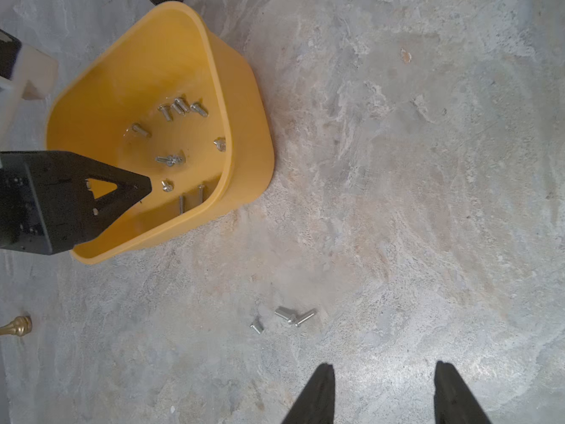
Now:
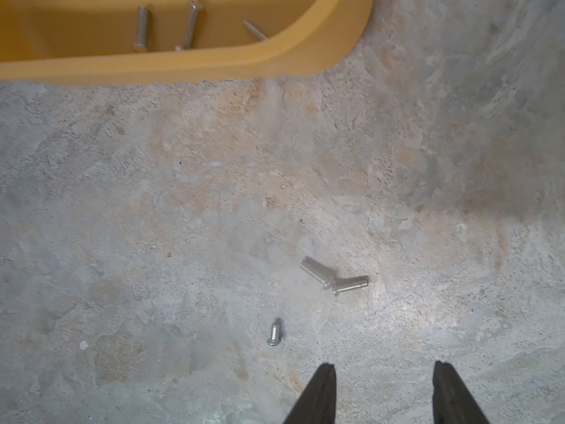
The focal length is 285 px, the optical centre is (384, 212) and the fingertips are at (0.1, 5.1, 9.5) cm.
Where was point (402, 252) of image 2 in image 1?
[329, 285]
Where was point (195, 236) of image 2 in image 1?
[220, 313]
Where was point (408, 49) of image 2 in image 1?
[300, 168]
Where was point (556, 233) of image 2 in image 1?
[411, 242]
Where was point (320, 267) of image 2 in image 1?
[287, 311]
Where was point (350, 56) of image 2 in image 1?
[273, 182]
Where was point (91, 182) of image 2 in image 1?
[168, 296]
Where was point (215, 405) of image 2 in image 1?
out of view
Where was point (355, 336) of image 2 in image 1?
[319, 355]
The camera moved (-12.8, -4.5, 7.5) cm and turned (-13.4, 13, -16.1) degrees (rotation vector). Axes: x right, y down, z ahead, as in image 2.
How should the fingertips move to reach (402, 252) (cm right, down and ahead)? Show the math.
Same point in image 1: (329, 285)
Lens distortion: small
Without the rotation = (329, 285) rotated by (13.4, -13, 16.1) degrees = (250, 192)
Parallax in x = 250 - 402 = -152 px
Pixels from centre = 250 - 384 = -134 px
Depth = (focal length * move right - pixels from centre * move ahead) / parallax = (285 * (-12.8) - (-134) * 7.5) / (-152) = (-3648 - (-1005)) / (-152) = -2643 / (-152) = 17.4 cm
Right of the camera = (x - centre x) * depth / focal length = (402 - 384) * 17.4 / 285 = 1.1 cm
Down from the camera = (y - centre y) * depth / focal length = (252 - 212) * 17.4 / 285 = 2.4 cm
Offset = (right, down, depth) - fingertips = (1.1, 2.4, 17.4) - (0.1, 5.1, 9.5) = (1.0, -2.7, 7.9) cm
Between the fingers? no
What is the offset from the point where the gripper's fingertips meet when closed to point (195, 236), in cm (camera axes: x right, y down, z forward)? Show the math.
Same point in image 1: (220, 313)
Lens distortion: small
Without the rotation = (220, 313) rotated by (13.4, -13, 16.1) degrees = (112, 190)
Parallax in x = 112 - 195 = -83 px
Pixels from centre = 112 - 384 = -272 px
Depth = (focal length * move right - pixels from centre * move ahead) / parallax = (285 * (-12.8) - (-272) * 7.5) / (-83) = (-3648 - (-2040)) / (-83) = -1608 / (-83) = 19.4 cm
Right of the camera = (x - centre x) * depth / focal length = (195 - 384) * 19.4 / 285 = -12.9 cm
Down from the camera = (y - centre y) * depth / focal length = (236 - 212) * 19.4 / 285 = 1.6 cm
Offset = (right, down, depth) - fingertips = (-12.9, 1.6, 19.4) - (0.1, 5.1, 9.5) = (-13.0, -3.5, 9.9) cm
Between the fingers? no
